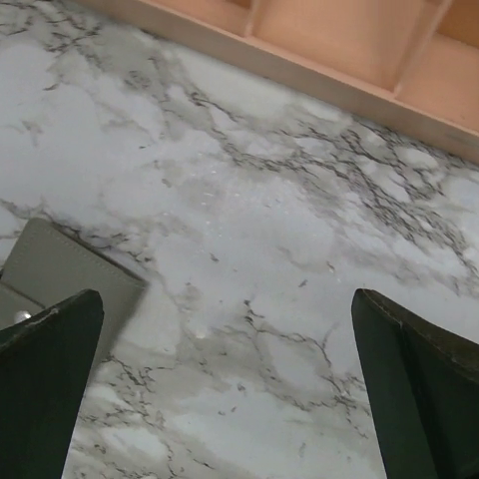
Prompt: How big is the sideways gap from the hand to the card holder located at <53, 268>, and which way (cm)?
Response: The left/right displacement of the card holder located at <53, 268> relative to the tool tip is 10.5 cm left.

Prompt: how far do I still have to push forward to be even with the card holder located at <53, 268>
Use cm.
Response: To be level with the card holder located at <53, 268>, the gripper must still advance 6.8 cm.

